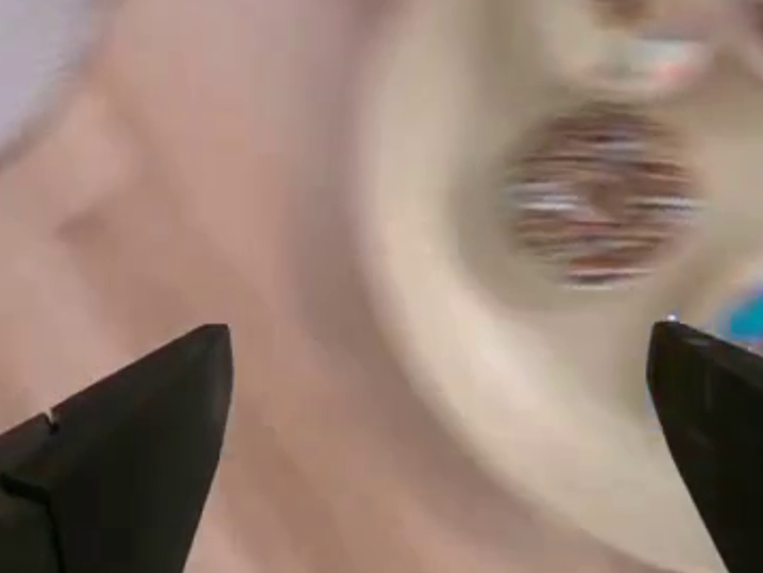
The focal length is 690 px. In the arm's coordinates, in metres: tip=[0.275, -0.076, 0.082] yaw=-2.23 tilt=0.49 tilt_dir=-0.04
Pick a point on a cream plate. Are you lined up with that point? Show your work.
Cream plate: pixel (448, 284)
Going straight down, the gripper lands at: (523, 307)
Offset right in the picture ≈ -0.021 m
Offset up in the picture ≈ 0.007 m
Picture right, in the arm's axes = (cos(yaw), sin(yaw)) = (cos(-2.23), sin(-2.23)) = (-0.612, -0.790)
Picture up, in the arm's axes = (-sin(yaw), cos(yaw)) = (0.790, -0.612)
Move = offset right * picture right + offset up * picture up = -0.021 * (-0.612, -0.790) + 0.007 * (0.790, -0.612) = (0.018, 0.012) m
New position = tip + move = (0.275, -0.076) + (0.018, 0.012) = (0.293, -0.064) m
Distance to move = sqrt(0.018^2 + 0.012^2) = 0.022 m
Lined up (within 0.02 m)? 0.022 >= 0.02, so no
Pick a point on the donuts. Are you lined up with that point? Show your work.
Donuts: pixel (602, 190)
Going straight down, the gripper lands at: (523, 307)
Offset right in the picture ≈ 0.023 m
Offset up in the picture ≈ 0.031 m
Picture right, in the arm's axes = (cos(yaw), sin(yaw)) = (cos(-2.23), sin(-2.23)) = (-0.612, -0.790)
Picture up, in the arm's axes = (-sin(yaw), cos(yaw)) = (0.790, -0.612)
Move = offset right * picture right + offset up * picture up = 0.023 * (-0.612, -0.790) + 0.031 * (0.790, -0.612) = (0.010, -0.037) m
New position = tip + move = (0.275, -0.076) + (0.010, -0.037) = (0.285, -0.113) m
Distance to move = sqrt(0.010^2 + (-0.037)^2) = 0.038 m
Lined up (within 0.02 m)? 0.038 >= 0.02, so no
